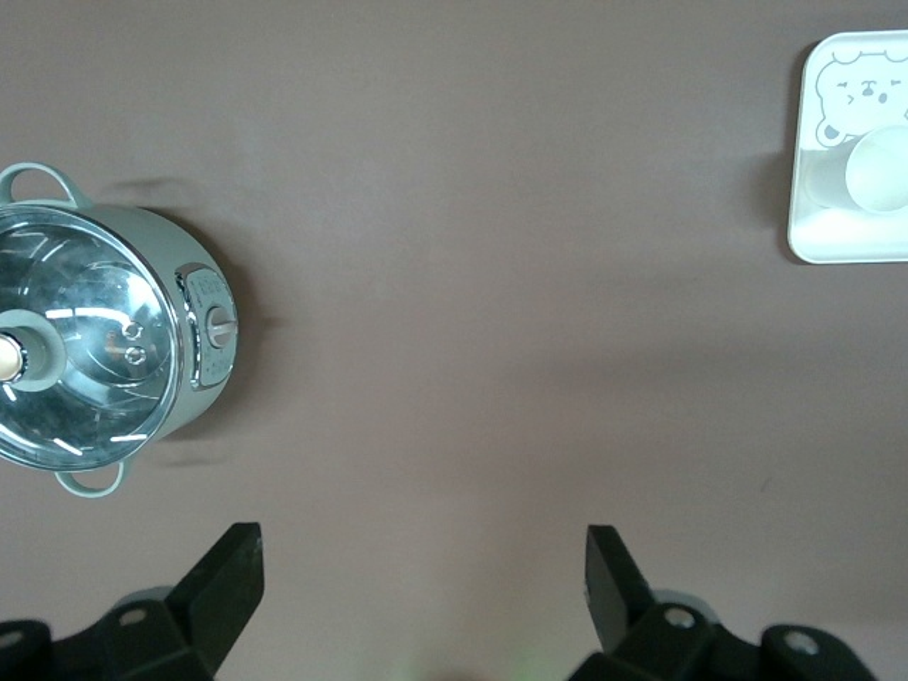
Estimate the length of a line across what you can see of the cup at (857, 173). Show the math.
Actual span: about 6.7 cm
Edge pixels: (857, 138), (857, 209)
Span in pixels = 209 - 138 = 71 px
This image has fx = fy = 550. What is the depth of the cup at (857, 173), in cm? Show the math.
Distance = focal length * actual span / span in pixels = 550 * 6.7 / 71 = 51.9 cm
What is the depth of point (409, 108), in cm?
56.2
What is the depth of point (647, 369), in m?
0.610
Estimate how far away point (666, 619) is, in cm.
10.4
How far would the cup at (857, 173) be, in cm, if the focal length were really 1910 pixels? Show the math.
Distance = focal length * actual span / span in pixels = 1910 * 6.7 / 71 = 180.2 cm
